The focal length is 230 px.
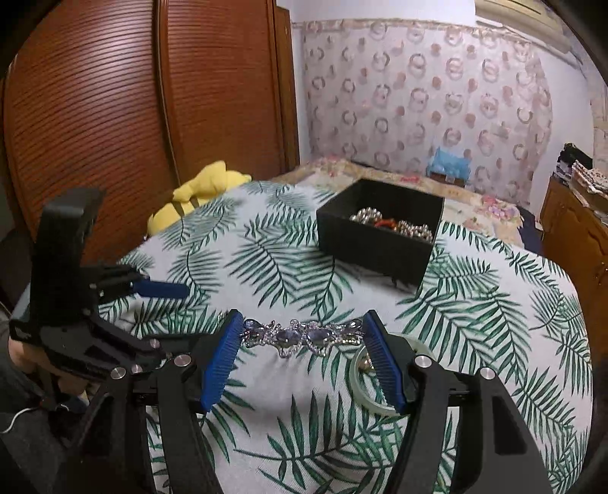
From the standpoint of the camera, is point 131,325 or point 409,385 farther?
point 131,325

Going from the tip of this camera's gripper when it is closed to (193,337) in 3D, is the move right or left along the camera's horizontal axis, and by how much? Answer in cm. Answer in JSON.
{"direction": "left", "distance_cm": 8.2}

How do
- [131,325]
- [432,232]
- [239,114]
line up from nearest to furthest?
[131,325] → [432,232] → [239,114]

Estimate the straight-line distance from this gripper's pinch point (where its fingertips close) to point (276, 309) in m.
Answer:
0.10

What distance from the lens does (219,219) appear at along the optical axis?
0.38m

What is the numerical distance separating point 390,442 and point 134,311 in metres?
0.29

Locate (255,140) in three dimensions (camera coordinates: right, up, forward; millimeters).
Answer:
(-260, 645, 1169)

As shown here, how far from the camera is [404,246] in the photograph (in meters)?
0.21

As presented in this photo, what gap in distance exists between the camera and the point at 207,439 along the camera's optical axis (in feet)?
0.40

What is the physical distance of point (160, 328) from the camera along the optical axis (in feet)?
0.67

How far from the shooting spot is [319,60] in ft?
5.43

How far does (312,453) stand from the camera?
11.6cm

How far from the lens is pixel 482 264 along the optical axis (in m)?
0.24

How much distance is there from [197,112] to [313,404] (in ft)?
3.62

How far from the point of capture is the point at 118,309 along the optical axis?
22.4cm

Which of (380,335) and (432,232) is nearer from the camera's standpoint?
(380,335)

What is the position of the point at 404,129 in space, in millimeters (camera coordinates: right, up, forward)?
(882, 1104, 1675)

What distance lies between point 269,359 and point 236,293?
88 mm

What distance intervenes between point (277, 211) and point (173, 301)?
22.2 centimetres

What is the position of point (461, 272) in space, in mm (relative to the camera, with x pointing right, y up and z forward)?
(190, -19, 234)

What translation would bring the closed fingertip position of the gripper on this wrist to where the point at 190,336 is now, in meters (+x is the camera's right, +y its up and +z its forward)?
(-0.085, -0.022, 0.023)

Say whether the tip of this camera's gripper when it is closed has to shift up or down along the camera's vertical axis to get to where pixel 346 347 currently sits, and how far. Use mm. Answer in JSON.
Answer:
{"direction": "down", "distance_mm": 39}

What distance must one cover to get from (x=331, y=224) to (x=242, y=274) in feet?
0.38

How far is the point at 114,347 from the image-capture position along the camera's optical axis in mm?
106

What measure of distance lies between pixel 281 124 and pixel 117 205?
1042 millimetres

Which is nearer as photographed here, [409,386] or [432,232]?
[409,386]

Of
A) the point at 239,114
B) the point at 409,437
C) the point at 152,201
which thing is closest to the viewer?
the point at 409,437
